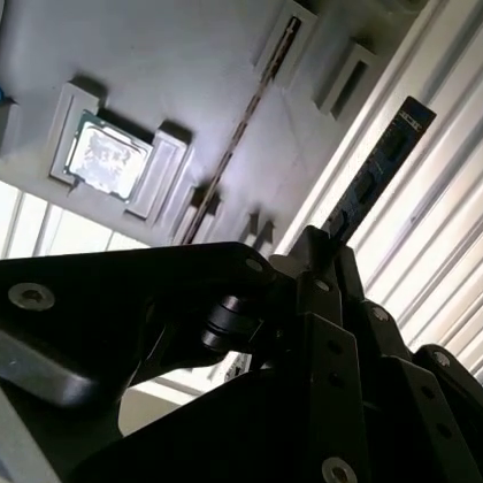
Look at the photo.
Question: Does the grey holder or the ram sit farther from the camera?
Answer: The grey holder sits farther back.

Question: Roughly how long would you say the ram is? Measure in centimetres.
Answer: About 5.0 cm.

